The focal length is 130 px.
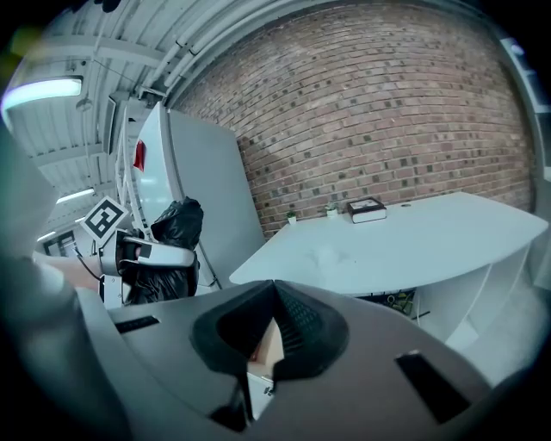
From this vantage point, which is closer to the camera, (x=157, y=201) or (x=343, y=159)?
(x=157, y=201)

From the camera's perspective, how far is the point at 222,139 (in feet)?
2.33

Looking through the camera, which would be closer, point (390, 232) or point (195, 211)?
point (195, 211)

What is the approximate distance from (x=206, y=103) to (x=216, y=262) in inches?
55.63

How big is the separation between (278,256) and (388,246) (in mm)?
375

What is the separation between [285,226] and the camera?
2.776 ft

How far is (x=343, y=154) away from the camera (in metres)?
0.67

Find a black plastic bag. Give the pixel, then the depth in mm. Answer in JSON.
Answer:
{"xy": [173, 229], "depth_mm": 176}

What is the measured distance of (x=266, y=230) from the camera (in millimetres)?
1031

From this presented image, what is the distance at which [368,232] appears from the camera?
438 mm

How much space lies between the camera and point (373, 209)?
0.51 m

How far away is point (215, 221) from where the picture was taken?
59.0cm

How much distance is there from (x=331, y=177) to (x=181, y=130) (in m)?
0.83

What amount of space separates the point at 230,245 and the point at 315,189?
0.60 meters

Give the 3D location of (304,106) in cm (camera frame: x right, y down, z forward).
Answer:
(17.5, -69.7, 66.1)

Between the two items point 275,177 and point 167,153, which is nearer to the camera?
point 167,153

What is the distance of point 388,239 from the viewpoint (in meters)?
0.35

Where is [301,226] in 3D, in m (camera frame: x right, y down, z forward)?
(0.148, 0.054, 0.749)
